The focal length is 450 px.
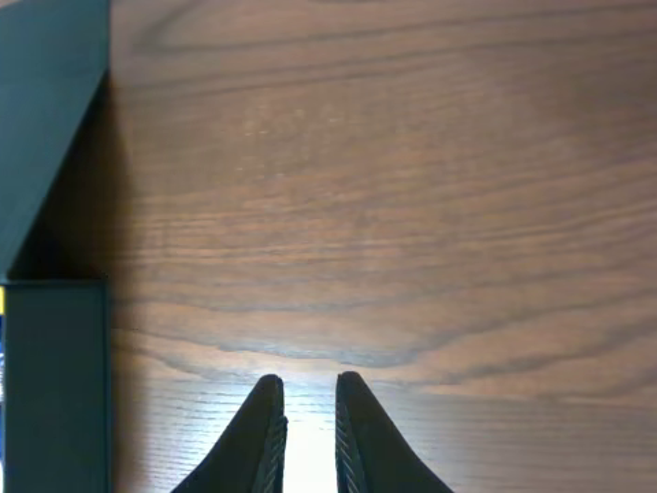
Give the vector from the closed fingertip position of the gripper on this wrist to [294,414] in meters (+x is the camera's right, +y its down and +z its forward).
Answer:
(-0.016, 0.070, 0.182)

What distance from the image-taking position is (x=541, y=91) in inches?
9.79

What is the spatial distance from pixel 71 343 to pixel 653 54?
379mm

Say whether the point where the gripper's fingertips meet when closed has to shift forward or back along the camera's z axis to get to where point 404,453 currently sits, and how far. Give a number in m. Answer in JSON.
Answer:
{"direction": "back", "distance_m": 0.033}

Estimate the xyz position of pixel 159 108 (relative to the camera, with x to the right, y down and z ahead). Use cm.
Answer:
(-12.4, -10.1, 31.7)

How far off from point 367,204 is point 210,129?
0.408 ft

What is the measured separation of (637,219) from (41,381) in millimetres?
348

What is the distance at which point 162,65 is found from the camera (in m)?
0.318

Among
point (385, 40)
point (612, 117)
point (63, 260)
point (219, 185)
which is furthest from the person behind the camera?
point (63, 260)

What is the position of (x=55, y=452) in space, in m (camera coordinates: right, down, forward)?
(-0.172, 0.130, 0.269)

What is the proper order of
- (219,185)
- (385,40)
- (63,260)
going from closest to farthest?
(385,40)
(219,185)
(63,260)

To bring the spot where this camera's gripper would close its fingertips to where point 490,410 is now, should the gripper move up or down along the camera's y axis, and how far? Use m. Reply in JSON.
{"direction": "down", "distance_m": 0.055}

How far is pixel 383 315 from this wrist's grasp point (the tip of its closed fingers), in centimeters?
17.5

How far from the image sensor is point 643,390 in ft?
0.750

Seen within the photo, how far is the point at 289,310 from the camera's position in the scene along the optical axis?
0.281 meters

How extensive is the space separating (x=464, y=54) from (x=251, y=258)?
0.179 metres

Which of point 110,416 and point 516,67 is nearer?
point 516,67

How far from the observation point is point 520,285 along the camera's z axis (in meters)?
0.246

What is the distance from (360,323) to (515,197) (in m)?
0.113

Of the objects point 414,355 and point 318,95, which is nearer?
point 414,355

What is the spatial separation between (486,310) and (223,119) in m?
0.207

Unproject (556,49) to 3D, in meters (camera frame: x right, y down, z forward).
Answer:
(0.124, -0.107, 0.248)

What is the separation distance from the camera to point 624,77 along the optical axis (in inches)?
9.38

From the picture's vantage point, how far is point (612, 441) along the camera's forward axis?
0.758 ft

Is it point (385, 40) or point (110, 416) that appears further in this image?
point (110, 416)

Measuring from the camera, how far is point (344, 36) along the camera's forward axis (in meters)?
0.281

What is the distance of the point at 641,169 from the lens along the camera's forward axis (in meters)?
0.234
